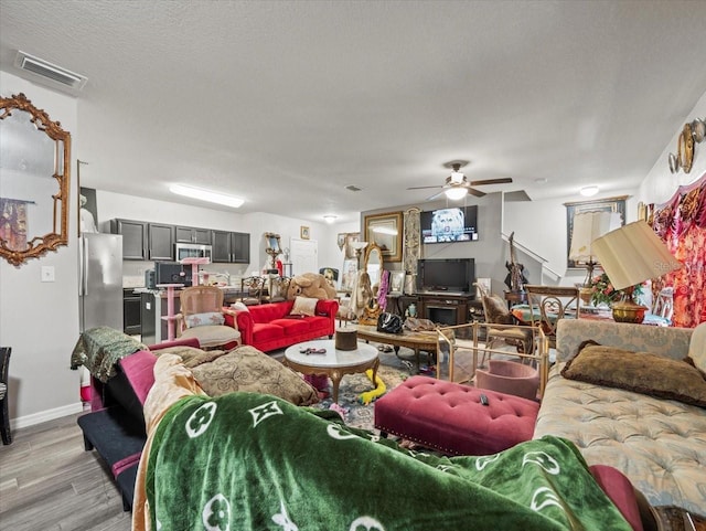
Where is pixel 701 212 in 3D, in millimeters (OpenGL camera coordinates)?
(2468, 375, -2205)

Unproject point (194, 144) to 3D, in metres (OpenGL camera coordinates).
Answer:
(-1.71, 1.31, -3.36)

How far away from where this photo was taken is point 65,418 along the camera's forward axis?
7.88ft

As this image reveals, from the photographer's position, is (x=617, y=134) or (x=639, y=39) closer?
(x=639, y=39)

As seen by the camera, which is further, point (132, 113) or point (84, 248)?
point (84, 248)

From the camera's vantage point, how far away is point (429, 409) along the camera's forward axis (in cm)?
176

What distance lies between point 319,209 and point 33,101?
5.03 metres

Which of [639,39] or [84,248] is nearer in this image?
[639,39]

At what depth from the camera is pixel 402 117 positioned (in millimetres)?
2738

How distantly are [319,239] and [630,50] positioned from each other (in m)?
8.06

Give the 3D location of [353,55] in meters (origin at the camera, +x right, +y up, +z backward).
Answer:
(0.00, 1.31, -1.95)

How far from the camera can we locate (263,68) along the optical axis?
2090 mm

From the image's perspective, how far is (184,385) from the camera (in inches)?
37.4

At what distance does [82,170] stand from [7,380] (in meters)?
3.43

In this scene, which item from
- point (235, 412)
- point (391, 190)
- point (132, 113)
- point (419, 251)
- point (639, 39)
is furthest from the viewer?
point (419, 251)

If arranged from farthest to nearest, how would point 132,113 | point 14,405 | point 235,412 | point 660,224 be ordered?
1. point 660,224
2. point 132,113
3. point 14,405
4. point 235,412

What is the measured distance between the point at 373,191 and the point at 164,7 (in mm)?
3995

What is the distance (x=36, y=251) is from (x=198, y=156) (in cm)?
192

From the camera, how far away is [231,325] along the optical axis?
386 cm

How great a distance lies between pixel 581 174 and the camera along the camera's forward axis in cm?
437

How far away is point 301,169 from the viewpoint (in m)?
4.20

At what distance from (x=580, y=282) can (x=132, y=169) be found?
7445 mm

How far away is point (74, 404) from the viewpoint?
2.50 metres
